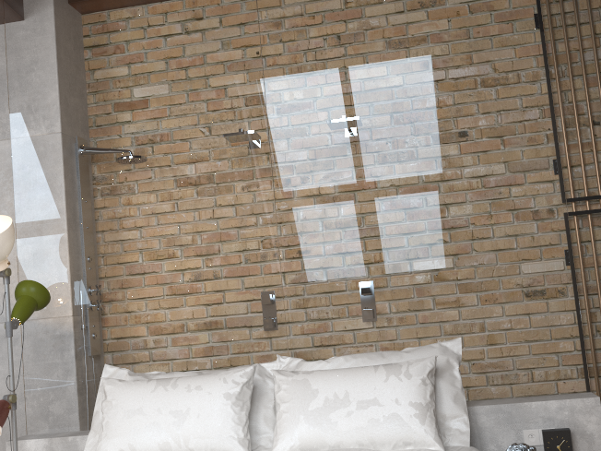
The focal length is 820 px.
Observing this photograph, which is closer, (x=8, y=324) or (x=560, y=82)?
(x=8, y=324)

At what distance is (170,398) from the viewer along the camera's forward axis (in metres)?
3.54

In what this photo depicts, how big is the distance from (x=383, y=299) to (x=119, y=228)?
1.42 m

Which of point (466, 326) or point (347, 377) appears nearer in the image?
point (347, 377)

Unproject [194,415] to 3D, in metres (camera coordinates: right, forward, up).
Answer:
(-0.45, 3.47, -0.81)

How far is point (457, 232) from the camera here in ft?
13.0

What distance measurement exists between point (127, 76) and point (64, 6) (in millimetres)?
545

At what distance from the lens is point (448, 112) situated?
4030 mm

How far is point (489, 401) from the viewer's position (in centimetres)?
380

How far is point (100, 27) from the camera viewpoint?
14.4 feet

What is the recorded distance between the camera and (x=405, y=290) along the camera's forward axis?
3.98 m

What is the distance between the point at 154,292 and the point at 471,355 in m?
1.62

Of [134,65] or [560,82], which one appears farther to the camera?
[560,82]

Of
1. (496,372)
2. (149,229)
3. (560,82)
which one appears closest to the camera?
(496,372)

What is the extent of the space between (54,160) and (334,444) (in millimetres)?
2160

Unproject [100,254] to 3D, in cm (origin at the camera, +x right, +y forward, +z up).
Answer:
(-104, 426, -15)

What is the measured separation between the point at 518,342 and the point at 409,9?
173 cm

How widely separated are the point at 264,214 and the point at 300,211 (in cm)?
19

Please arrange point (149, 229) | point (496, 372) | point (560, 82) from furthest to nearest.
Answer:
point (560, 82), point (149, 229), point (496, 372)

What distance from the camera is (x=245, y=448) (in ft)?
11.2

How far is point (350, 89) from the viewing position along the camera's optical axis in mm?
4124

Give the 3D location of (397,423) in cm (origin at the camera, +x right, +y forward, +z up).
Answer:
(39, 330, -80)

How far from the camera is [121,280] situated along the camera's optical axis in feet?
13.9
